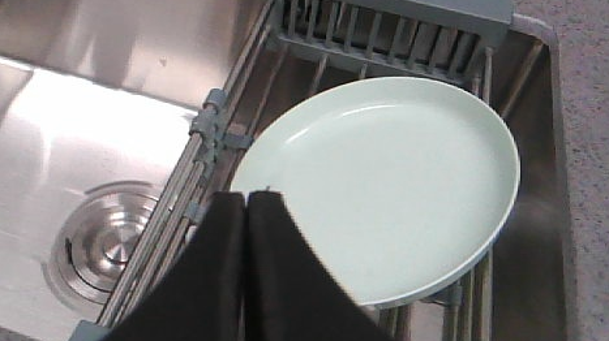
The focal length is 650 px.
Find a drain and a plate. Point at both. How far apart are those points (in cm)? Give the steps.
Drain: pixel (99, 234), depth ≈ 57.6 cm
Plate: pixel (395, 169), depth ≈ 42.0 cm
Difference in the image plane ≈ 24.0 cm
Depth difference = 57.6 - 42.0 = 15.6 cm
Total distance = sqrt(difference in the image plane^2 + depth difference^2) = sqrt(24.0^2 + 15.6^2) = 28.6 cm
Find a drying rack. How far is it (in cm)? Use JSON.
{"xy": [351, 18], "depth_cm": 53.1}
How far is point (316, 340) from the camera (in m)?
0.07
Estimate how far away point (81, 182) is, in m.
0.61
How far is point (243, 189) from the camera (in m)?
0.44
